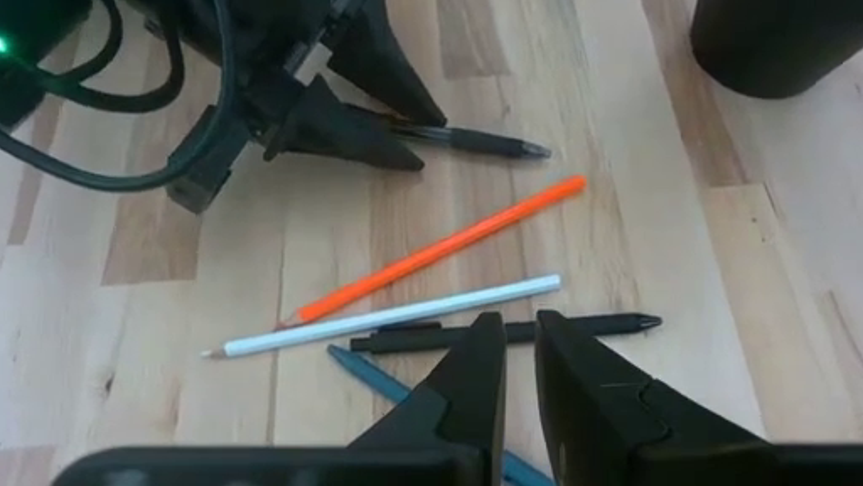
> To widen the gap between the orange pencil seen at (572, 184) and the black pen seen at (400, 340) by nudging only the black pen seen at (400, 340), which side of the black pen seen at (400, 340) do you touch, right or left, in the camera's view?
Right
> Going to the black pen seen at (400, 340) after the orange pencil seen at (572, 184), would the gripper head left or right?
Left
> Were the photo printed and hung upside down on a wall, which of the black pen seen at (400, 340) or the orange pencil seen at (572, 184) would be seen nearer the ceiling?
The black pen
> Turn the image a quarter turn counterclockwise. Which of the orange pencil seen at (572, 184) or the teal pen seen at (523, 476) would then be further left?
The orange pencil
